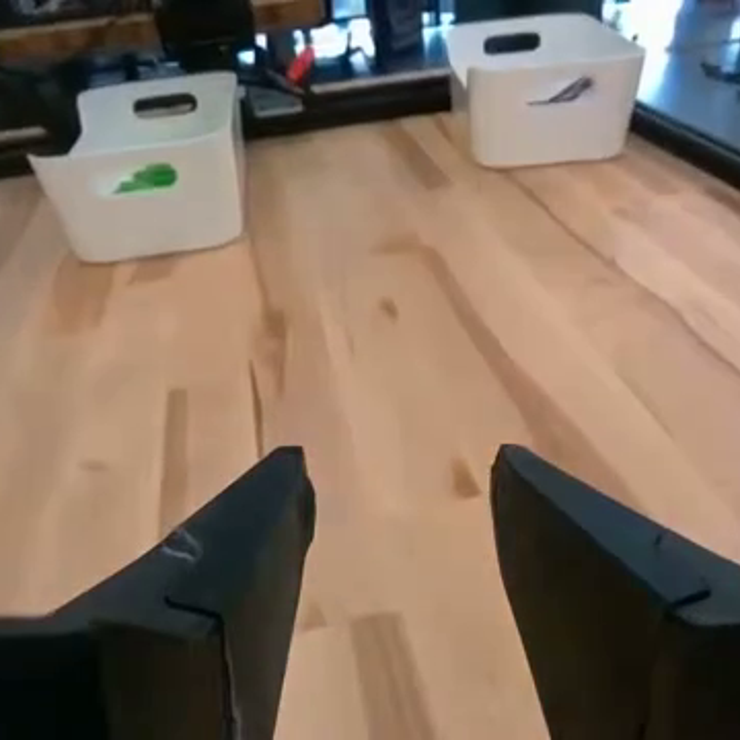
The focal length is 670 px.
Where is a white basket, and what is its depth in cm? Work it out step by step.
Location: (142, 186)
Endpoints: (42, 181), (242, 156)
Apparent size = sqrt((242 - 42)^2 + (181 - 156)^2) = 202 px
Actual size: about 13.3 cm
Distance = focal length * actual size / apparent size = 670 * 13.3 / 202 = 44.1 cm
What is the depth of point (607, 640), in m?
0.07
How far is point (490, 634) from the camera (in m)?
0.22
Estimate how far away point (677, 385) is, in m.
0.31
